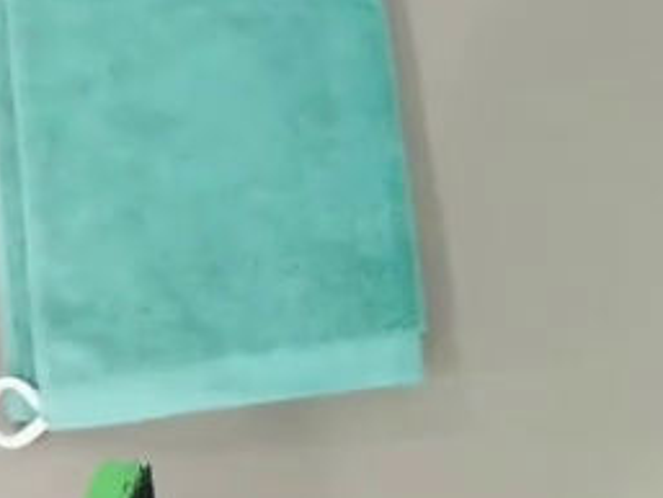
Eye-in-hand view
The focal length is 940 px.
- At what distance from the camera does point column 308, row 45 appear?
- About 374 millimeters from the camera.
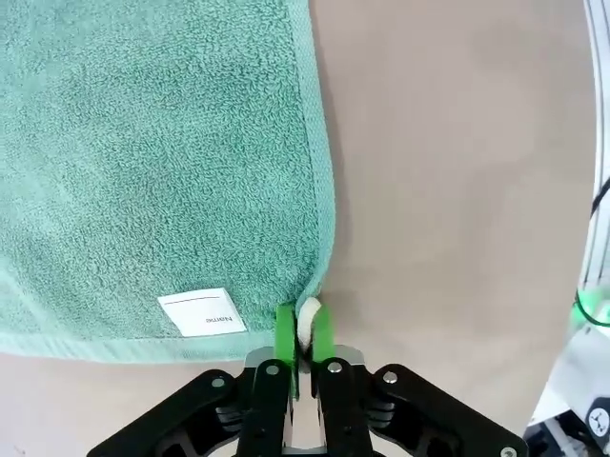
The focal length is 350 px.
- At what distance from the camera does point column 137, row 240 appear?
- About 142 millimeters from the camera.
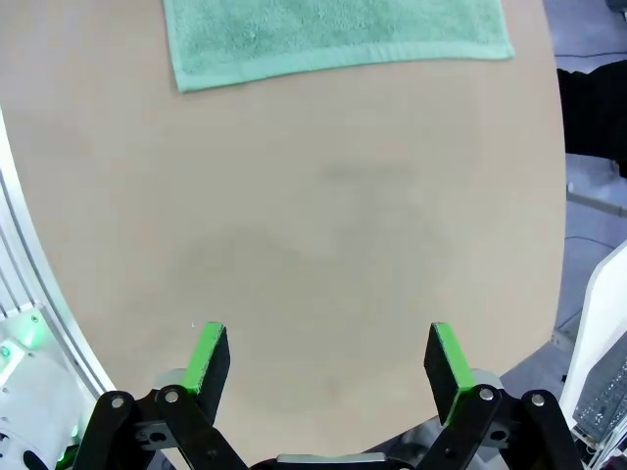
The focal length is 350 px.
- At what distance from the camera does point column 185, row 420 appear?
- About 81 millimeters from the camera.
